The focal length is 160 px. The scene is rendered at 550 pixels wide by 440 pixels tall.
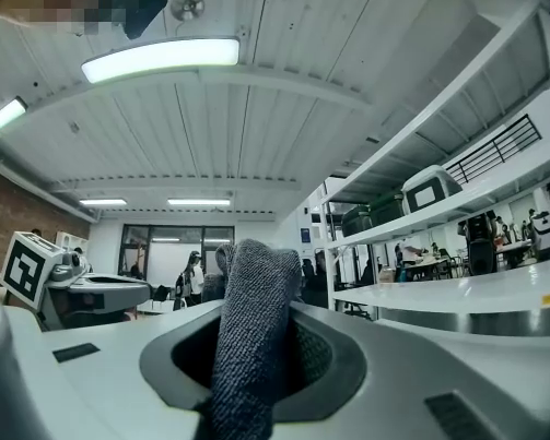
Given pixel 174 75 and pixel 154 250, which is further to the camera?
pixel 154 250

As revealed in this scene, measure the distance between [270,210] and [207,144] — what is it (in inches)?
114.94

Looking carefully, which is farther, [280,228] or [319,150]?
[280,228]

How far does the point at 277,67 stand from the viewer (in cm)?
116.9

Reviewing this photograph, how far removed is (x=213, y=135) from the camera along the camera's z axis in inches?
75.24

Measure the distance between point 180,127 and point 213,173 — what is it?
3.566 ft

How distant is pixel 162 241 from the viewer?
4148 mm

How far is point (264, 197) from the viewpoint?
3.87m

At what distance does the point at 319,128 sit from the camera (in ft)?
6.45

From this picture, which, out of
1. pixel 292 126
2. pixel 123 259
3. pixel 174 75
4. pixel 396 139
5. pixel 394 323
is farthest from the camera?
pixel 123 259

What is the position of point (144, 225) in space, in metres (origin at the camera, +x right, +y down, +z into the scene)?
(-3.898, 0.172, 4.089)

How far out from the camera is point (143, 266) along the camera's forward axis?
3.77 meters

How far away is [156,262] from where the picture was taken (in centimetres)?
394.9

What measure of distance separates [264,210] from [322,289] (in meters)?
3.06

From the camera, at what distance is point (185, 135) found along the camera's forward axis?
1816 millimetres

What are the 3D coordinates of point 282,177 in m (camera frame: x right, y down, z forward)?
(0.152, -0.806, 3.083)

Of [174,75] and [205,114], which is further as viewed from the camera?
[205,114]

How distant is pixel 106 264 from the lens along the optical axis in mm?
3201

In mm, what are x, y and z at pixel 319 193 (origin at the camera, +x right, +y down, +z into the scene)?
(1635, -947, 5945)

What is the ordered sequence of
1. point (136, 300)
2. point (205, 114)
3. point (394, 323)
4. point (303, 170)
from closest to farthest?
1. point (136, 300)
2. point (394, 323)
3. point (205, 114)
4. point (303, 170)

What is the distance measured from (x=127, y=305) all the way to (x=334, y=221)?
19.961ft

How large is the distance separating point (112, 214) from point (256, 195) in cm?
450.7

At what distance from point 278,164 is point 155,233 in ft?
13.43
